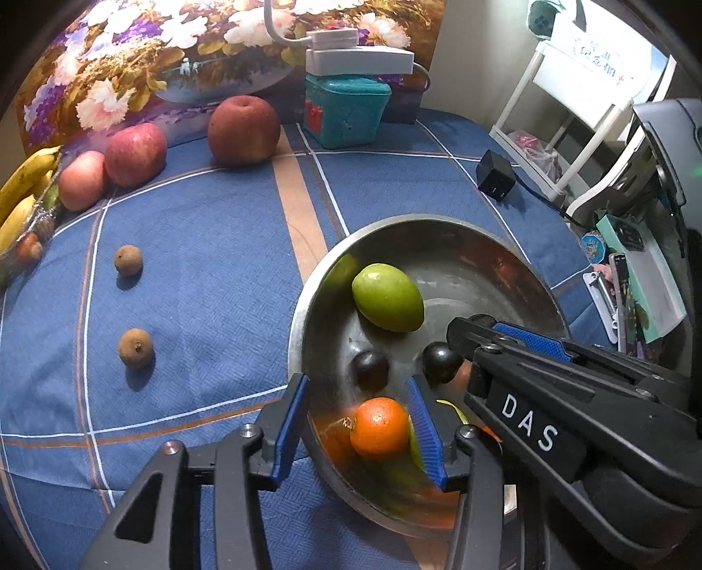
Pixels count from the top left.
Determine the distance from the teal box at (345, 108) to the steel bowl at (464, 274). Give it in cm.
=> 21.0 centimeters
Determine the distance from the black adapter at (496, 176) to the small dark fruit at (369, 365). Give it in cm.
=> 28.3 centimeters
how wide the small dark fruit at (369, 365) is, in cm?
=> 2.5 centimeters
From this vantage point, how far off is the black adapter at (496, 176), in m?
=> 0.273 meters
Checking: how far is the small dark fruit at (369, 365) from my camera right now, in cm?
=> 16.1 centimeters
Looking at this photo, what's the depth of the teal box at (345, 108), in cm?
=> 22.5 centimeters
